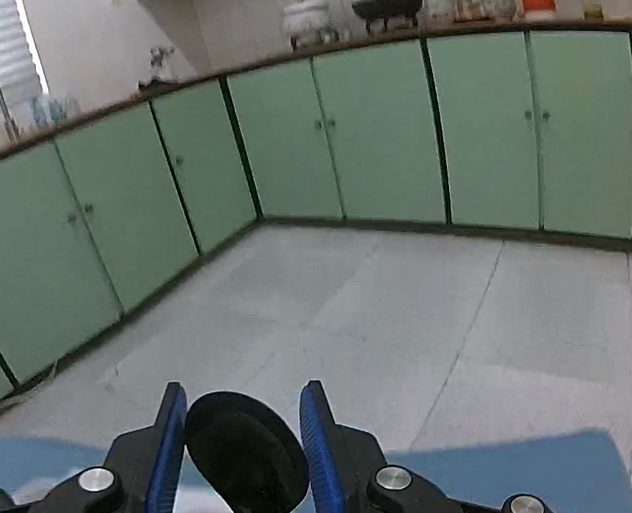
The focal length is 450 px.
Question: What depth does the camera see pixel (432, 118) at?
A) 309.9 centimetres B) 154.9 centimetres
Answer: B

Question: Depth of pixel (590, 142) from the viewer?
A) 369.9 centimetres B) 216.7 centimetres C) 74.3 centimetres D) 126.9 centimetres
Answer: D

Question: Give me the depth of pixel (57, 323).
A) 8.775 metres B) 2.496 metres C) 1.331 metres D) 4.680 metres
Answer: C

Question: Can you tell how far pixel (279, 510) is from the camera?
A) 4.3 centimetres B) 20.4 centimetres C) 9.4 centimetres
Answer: C

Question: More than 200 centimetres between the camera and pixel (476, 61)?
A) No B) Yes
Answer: A

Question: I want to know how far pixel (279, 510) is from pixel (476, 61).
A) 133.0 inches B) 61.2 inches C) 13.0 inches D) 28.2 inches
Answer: B

